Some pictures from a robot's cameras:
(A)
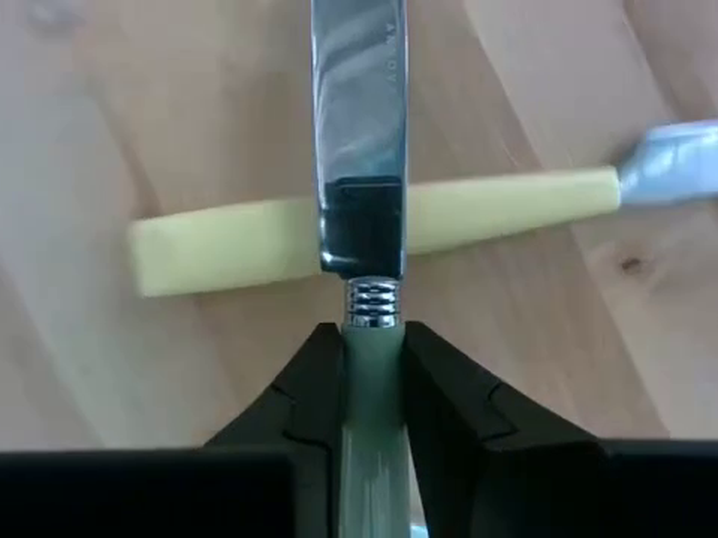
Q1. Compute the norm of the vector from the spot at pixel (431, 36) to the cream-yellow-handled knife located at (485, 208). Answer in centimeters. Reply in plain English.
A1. 4.3cm

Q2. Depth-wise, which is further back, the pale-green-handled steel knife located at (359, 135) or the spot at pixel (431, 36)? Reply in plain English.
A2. The spot at pixel (431, 36) is more distant.

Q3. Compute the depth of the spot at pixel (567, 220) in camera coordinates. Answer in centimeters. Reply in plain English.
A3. About 11.4cm from the camera.

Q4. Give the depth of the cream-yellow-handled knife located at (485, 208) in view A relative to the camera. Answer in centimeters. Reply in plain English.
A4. That's 10.9cm.

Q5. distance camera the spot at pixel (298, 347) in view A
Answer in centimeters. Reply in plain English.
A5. It's about 12.3cm away.

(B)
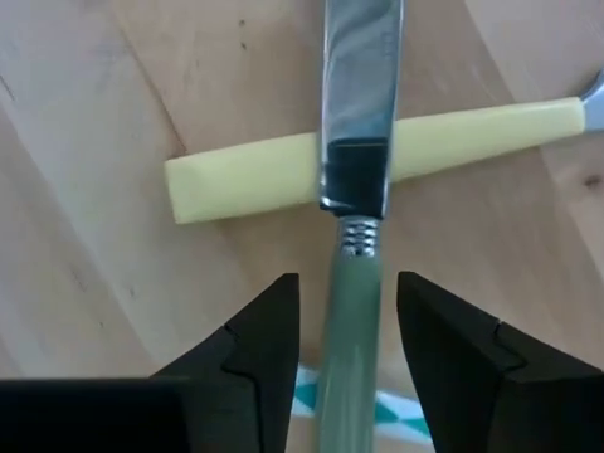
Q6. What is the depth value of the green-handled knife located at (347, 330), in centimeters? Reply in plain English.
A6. Somewhere near 10.7cm.

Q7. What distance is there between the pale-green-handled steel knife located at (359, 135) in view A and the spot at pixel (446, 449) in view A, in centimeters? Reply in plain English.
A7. 5.8cm

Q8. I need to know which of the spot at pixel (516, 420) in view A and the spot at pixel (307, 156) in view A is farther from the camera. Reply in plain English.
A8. It would be the spot at pixel (307, 156) in view A.

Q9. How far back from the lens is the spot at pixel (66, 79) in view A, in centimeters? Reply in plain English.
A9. The camera is 11.9cm from the spot at pixel (66, 79) in view A.

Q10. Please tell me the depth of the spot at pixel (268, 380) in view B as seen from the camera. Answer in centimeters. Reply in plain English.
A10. Close to 6.5cm.

